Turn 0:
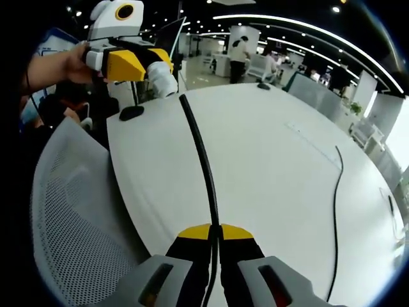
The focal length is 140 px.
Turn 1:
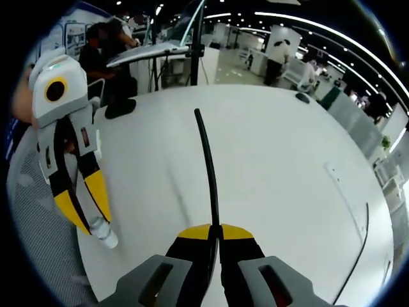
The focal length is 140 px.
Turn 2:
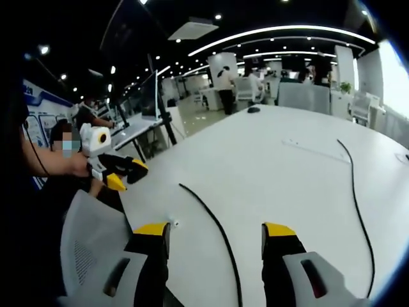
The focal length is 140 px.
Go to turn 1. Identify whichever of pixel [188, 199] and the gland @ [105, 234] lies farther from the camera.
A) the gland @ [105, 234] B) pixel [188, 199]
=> B
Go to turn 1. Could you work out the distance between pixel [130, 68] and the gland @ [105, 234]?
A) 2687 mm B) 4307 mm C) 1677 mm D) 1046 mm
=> C
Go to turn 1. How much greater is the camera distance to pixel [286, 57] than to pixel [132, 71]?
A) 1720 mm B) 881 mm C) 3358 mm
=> B
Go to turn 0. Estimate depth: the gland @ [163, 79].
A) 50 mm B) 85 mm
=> B
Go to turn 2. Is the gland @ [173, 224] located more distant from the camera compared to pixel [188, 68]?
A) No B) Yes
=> A
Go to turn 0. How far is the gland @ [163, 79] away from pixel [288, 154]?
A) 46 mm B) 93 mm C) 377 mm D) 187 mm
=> C
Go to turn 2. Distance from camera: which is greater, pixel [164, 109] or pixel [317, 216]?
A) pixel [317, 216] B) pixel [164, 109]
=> B
